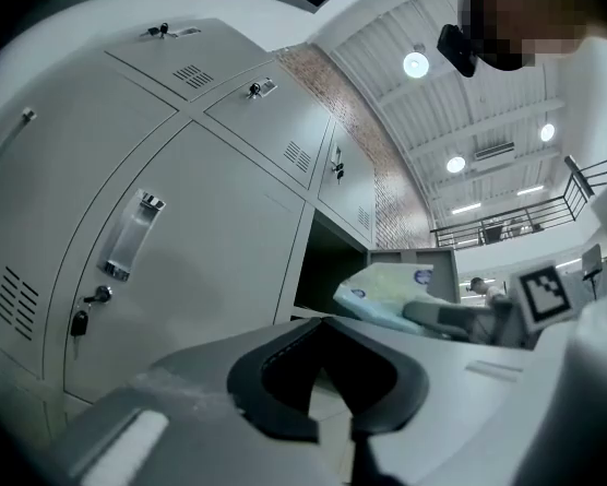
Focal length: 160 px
> Answer this for the image: the surface at (x=305, y=173) closer to the camera than the surface at (x=451, y=240)?
Yes.
> For this image, is the camera closer to the surface at (x=449, y=295) or not, when compared with the surface at (x=262, y=240)?
No.
> What's the camera depth reading for the surface at (x=435, y=143) (metres)?
3.15 meters.
> Distance from camera to the surface at (x=424, y=120): does it exceed 1 meter?
Yes.
> Measure the surface at (x=262, y=240) to the surface at (x=451, y=240), straight line. Report lengths in metres.
5.36 meters.
> Estimate how far from the lens the surface at (x=450, y=142) is. Report lengths in metres.
2.92 meters.
> Tell me the distance between the surface at (x=449, y=295) and the surface at (x=435, y=143). Report lengths in metres.
5.01 meters.
